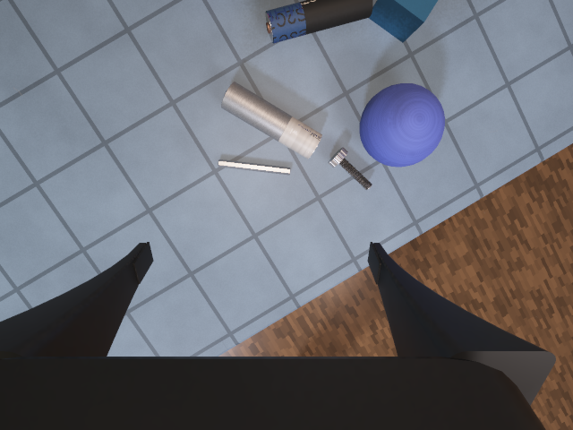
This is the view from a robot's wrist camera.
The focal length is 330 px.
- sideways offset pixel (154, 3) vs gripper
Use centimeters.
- left 7.3 centimeters
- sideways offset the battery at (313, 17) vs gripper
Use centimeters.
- right 2.7 centimeters
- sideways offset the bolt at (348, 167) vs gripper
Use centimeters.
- right 5.2 centimeters
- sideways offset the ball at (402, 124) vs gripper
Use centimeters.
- right 7.4 centimeters
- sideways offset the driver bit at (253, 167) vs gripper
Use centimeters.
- left 1.1 centimeters
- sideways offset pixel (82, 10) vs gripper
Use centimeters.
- left 11.7 centimeters
